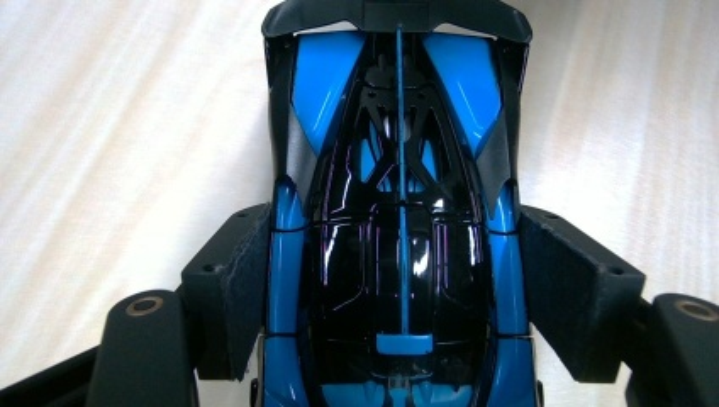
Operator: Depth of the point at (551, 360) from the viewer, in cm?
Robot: 10.8
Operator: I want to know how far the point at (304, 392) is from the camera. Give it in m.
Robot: 0.075
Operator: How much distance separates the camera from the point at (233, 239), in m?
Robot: 0.074
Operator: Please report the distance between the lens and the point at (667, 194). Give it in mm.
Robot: 121
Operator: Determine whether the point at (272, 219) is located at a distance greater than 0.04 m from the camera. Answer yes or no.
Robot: Yes
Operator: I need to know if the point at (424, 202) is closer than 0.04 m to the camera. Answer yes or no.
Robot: No
